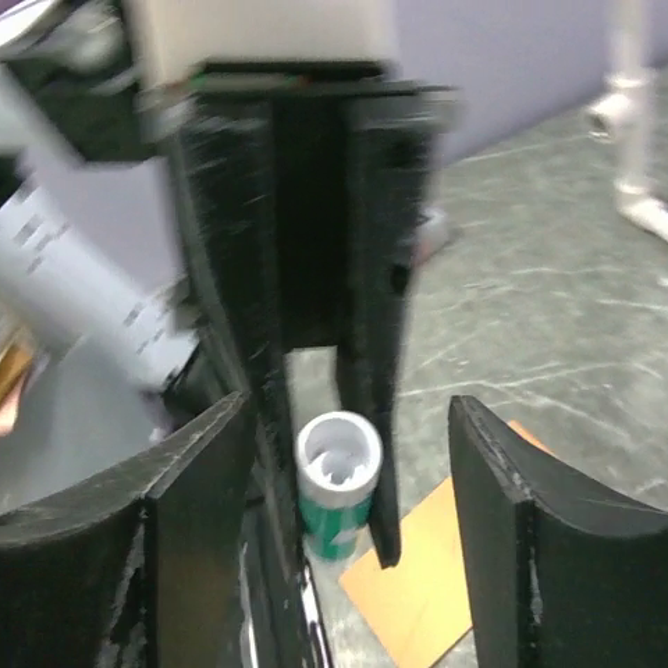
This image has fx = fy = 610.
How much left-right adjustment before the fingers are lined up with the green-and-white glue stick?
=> 0.3 cm left
